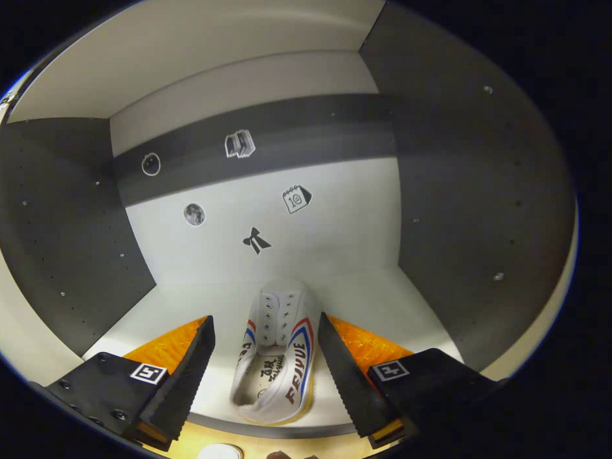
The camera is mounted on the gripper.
the surface at (x=231, y=120) distance from lens: 10.1 inches
estimated 3D distance, the surface at (x=427, y=257) to the surface at (x=201, y=224): 13.6 inches
camera-to-surface at (x=405, y=323) distance: 8.4 inches
the surface at (x=427, y=257) camera depth: 9.8 inches
distance between the surface at (x=231, y=120) and the surface at (x=145, y=197): 8.5 inches
the surface at (x=238, y=276) depth: 13.4 inches
est. distance the surface at (x=209, y=248) to the surface at (x=405, y=323): 12.7 inches
distance camera to the surface at (x=145, y=197): 11.2 inches
